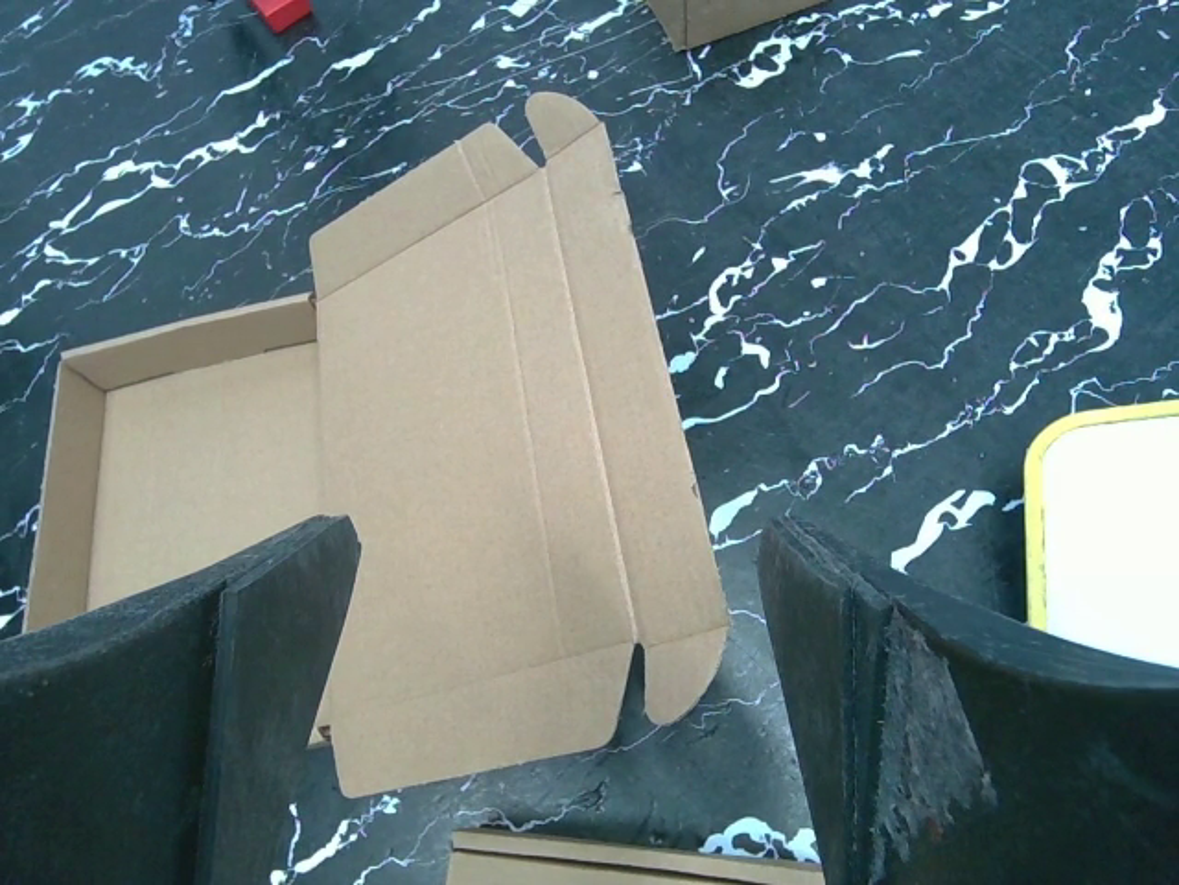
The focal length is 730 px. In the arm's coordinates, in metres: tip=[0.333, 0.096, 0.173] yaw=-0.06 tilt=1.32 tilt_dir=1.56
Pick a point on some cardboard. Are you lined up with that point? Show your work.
Cardboard: pixel (489, 856)
Where the gripper would land if it went straight down: (603, 619)
Offset right in the picture ≈ -0.045 m
Offset up in the picture ≈ -0.070 m
Picture right, in the arm's axes = (cos(yaw), sin(yaw)) = (cos(-0.06), sin(-0.06)) = (0.998, -0.060)
Picture up, in the arm's axes = (-sin(yaw), cos(yaw)) = (0.060, 0.998)
Move = offset right × picture right + offset up × picture up = -0.045 × (0.998, -0.060) + (-0.070) × (0.060, 0.998) = (-0.049, -0.067) m
Goal = tip + move = (0.333, 0.096) + (-0.049, -0.067) = (0.284, 0.029) m
Length of the move = √((-0.049)² + (-0.067)²) = 0.083 m
Lined up (within 0.02 m)? 0.083 ≥ 0.02, so no
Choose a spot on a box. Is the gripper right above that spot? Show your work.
Box: pixel (465, 395)
Where the gripper would land if it went straight down: (603, 619)
Offset right in the picture ≈ -0.053 m
Offset up in the picture ≈ 0.090 m
Picture right, in the arm's axes = (cos(yaw), sin(yaw)) = (cos(-0.06), sin(-0.06)) = (0.998, -0.060)
Picture up, in the arm's axes = (-sin(yaw), cos(yaw)) = (0.060, 0.998)
Move = offset right × picture right + offset up × picture up = -0.053 × (0.998, -0.060) + 0.090 × (0.060, 0.998) = (-0.047, 0.093) m
Goal = tip + move = (0.333, 0.096) + (-0.047, 0.093) = (0.286, 0.189) m
Length of the move = √((-0.047)² + 0.093²) = 0.104 m
Lined up (within 0.02 m)? 0.104 ≥ 0.02, so no
